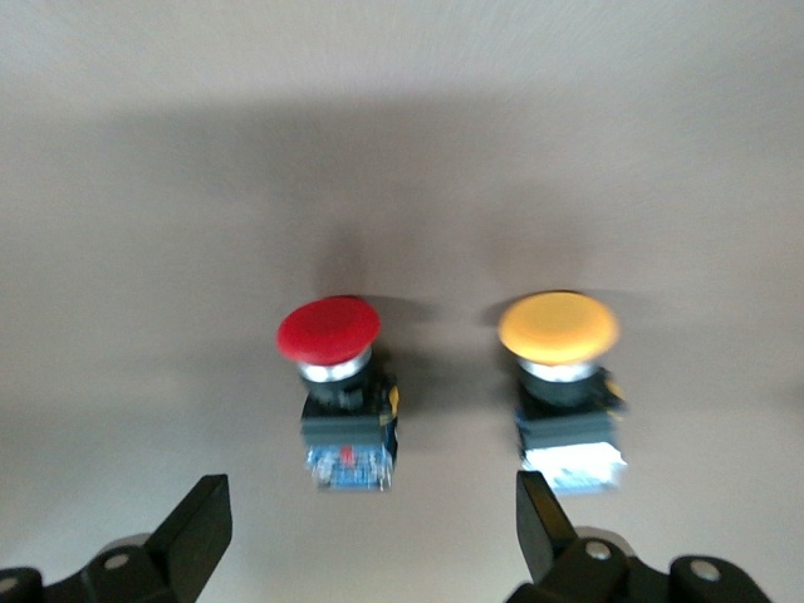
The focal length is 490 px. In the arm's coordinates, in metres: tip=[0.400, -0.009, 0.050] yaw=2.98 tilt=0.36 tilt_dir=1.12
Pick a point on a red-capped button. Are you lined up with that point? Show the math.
Red-capped button: pixel (328, 332)
Spot straight below the gripper: (382, 432)
Offset right in the picture ≈ -0.017 m
Offset up in the picture ≈ 0.043 m
Picture right, in the arm's axes = (cos(yaw), sin(yaw)) = (cos(2.98), sin(2.98)) = (-0.987, 0.161)
Picture up, in the arm's axes = (-sin(yaw), cos(yaw)) = (-0.161, -0.987)
Move = offset right × picture right + offset up × picture up = -0.017 × (-0.987, 0.161) + 0.043 × (-0.161, -0.987) = (0.010, -0.045) m
Target = tip + move = (0.400, -0.009) + (0.010, -0.045) = (0.410, -0.054) m
Distance to move = √(0.010² + (-0.045)²) = 0.046 m
Lined up (within 0.02 m)? 0.046 ≥ 0.02, so no
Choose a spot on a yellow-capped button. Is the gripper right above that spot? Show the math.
Yellow-capped button: pixel (550, 327)
Spot straight below the gripper: (382, 432)
Offset right in the picture ≈ 0.057 m
Offset up in the picture ≈ 0.048 m
Picture right, in the arm's axes = (cos(yaw), sin(yaw)) = (cos(2.98), sin(2.98)) = (-0.987, 0.161)
Picture up, in the arm's axes = (-sin(yaw), cos(yaw)) = (-0.161, -0.987)
Move = offset right × picture right + offset up × picture up = 0.057 × (-0.987, 0.161) + 0.048 × (-0.161, -0.987) = (-0.064, -0.038) m
Target = tip + move = (0.400, -0.009) + (-0.064, -0.038) = (0.336, -0.047) m
Distance to move = √((-0.064)² + (-0.038)²) = 0.074 m
Lined up (within 0.02 m)? 0.074 ≥ 0.02, so no
